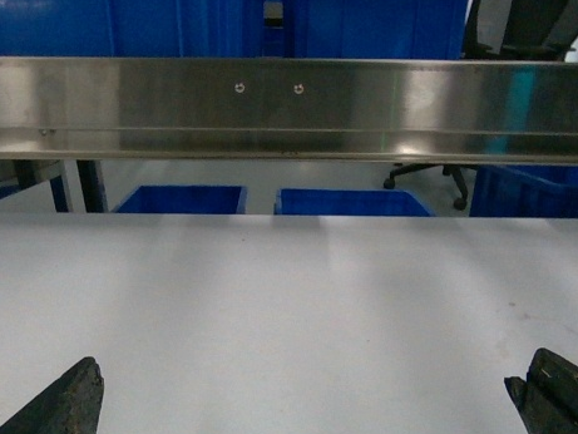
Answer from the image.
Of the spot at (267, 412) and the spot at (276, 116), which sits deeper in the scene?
The farther one is the spot at (276, 116).
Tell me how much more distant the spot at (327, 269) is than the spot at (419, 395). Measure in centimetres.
By about 15.1 centimetres.
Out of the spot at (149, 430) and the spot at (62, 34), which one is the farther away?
I'd go with the spot at (62, 34).
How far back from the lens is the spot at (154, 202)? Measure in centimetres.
The camera is 152.2 centimetres from the spot at (154, 202).
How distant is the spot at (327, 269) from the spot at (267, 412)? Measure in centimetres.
The distance is about 19.5 centimetres.
